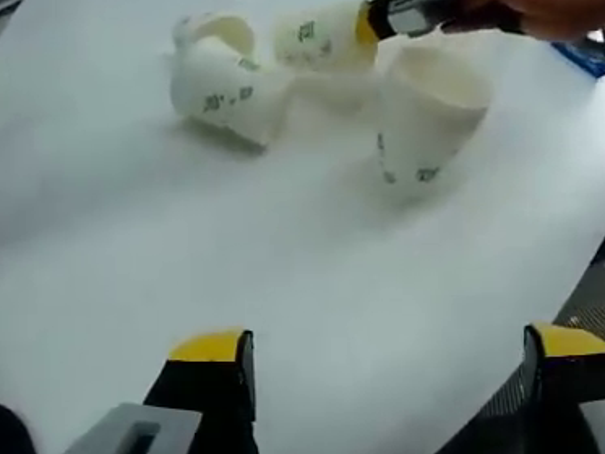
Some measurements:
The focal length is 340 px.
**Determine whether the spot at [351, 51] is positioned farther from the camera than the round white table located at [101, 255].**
Yes.

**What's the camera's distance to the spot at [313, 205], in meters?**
0.25 meters.

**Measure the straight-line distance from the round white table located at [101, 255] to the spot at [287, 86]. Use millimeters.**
186 millimeters.

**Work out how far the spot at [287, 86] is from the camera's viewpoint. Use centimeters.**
25 centimeters.

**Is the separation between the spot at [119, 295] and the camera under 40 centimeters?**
Yes.

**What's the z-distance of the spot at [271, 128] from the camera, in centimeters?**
26 centimeters.

